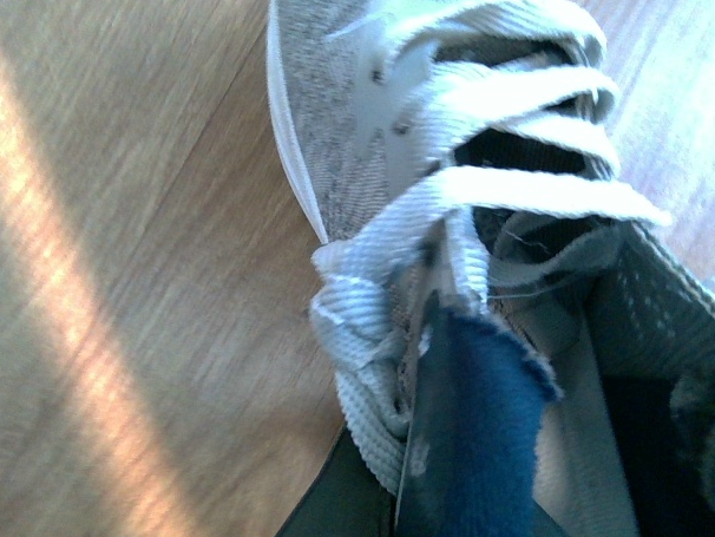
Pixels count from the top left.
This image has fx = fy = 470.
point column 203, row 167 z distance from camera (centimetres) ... 18.7
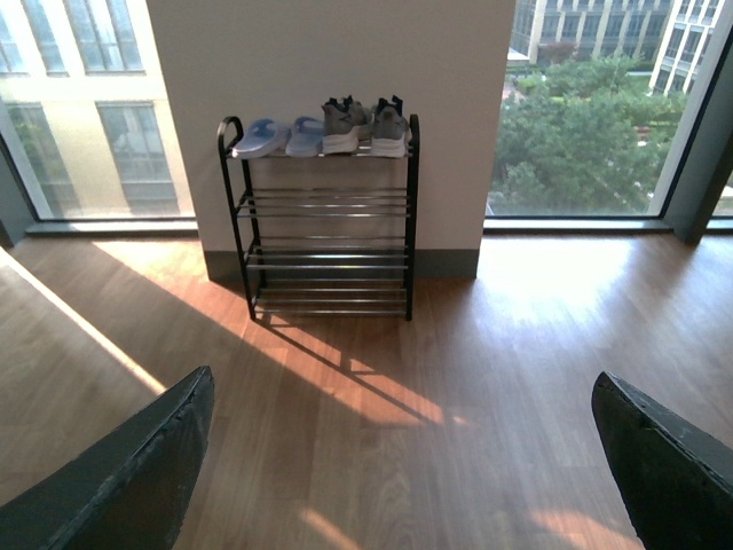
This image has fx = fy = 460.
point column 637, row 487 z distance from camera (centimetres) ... 8.4
